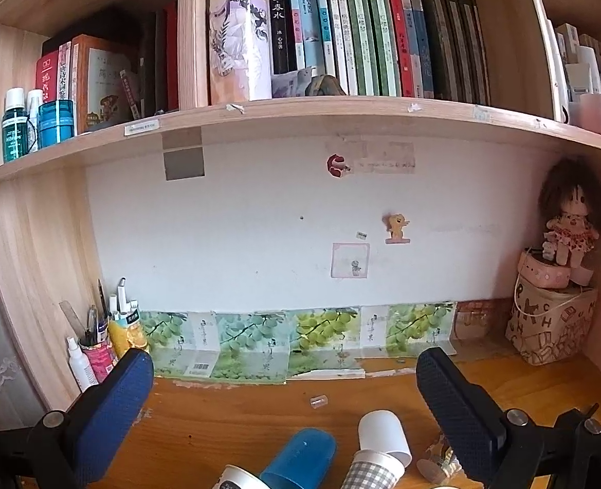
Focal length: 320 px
- Please identify which of the point at column 377, row 315 and the point at column 357, row 153 is nearest the camera.
- the point at column 357, row 153
- Which has the lower depth value, the point at column 128, row 275 or the point at column 414, row 407?
- the point at column 414, row 407
- At what distance from the camera does the point at column 220, row 88 appear?
- roughly 27.2 cm
- Guess how far the point at column 175, row 248 is from the lens.
- roughly 59.9 cm
- How far into the scene is the point at column 152, row 298, counting from the camera?
- roughly 62.9 cm
- Calculate the distance from the point at column 414, row 407 to the point at column 220, row 88.
- roughly 54.0 cm
